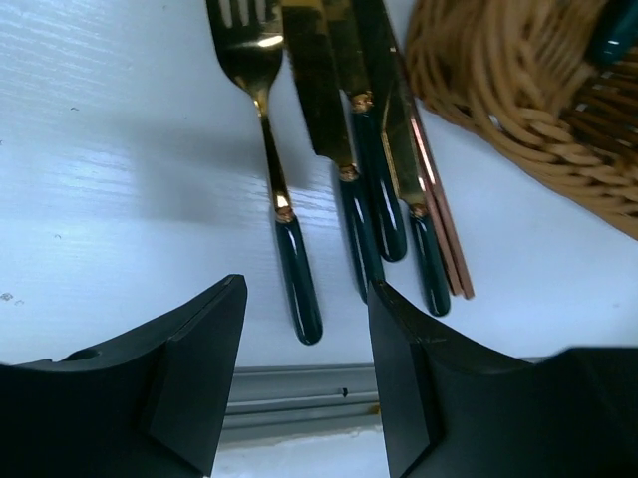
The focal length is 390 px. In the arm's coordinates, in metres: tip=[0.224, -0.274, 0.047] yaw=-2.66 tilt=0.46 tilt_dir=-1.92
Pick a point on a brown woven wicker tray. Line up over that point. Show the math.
Brown woven wicker tray: pixel (518, 90)
Where the gripper would land: (279, 238)
Error right in the picture: about 0.054 m
Error up in the picture: about 0.073 m
Picture right, in the arm's axes = (cos(yaw), sin(yaw)) = (cos(-2.66), sin(-2.66)) = (-0.886, -0.463)
Picture up, in the arm's axes = (-sin(yaw), cos(yaw)) = (0.463, -0.886)
Move = error right * picture right + error up * picture up = 0.054 * (-0.886, -0.463) + 0.073 * (0.463, -0.886) = (-0.014, -0.090) m
New position = tip + move = (0.224, -0.274) + (-0.014, -0.090) = (0.210, -0.364) m
Length of the move = sqrt((-0.014)^2 + (-0.090)^2) = 0.091 m
Lined up before the move (within 0.02 m)? 0.091 >= 0.02, so no
